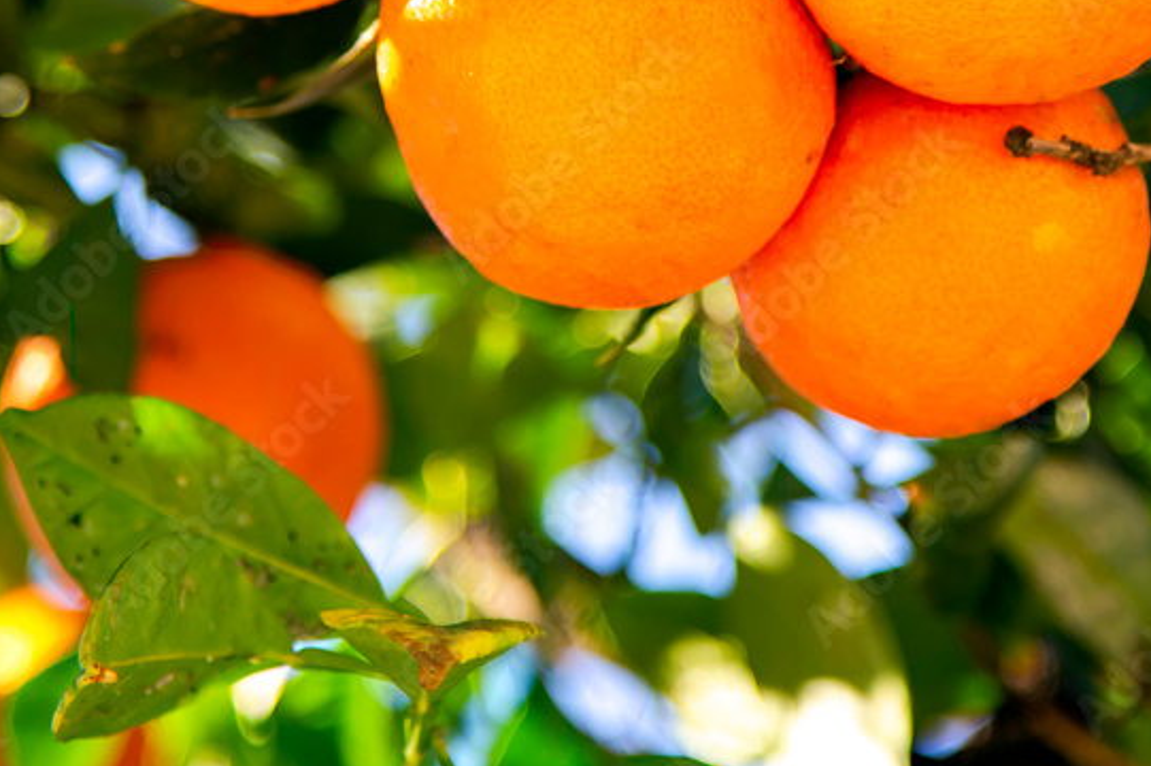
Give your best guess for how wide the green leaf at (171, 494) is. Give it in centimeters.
4 cm
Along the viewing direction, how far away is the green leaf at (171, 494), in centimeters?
43 cm
